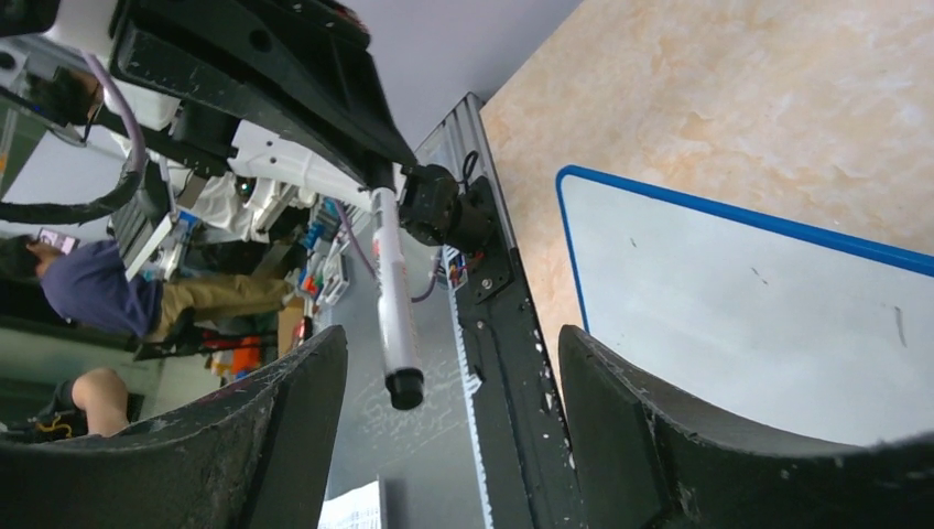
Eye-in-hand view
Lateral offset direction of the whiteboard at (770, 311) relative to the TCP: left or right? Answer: right
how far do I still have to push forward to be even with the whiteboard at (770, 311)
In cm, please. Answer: 5.3 centimeters
